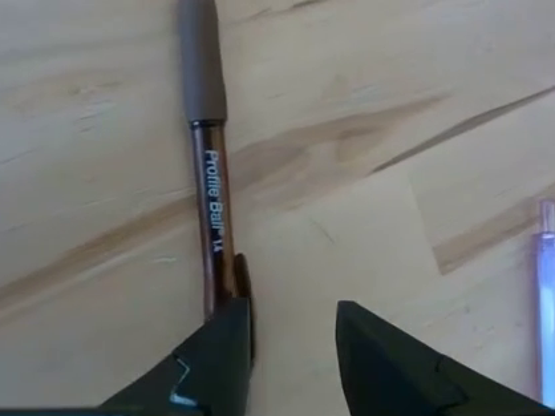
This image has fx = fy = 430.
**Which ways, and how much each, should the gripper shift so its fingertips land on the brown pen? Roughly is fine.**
Relative to the gripper's fingertips, the brown pen is positioned 1 inch to the left, 2 inches up and 1 inch forward.

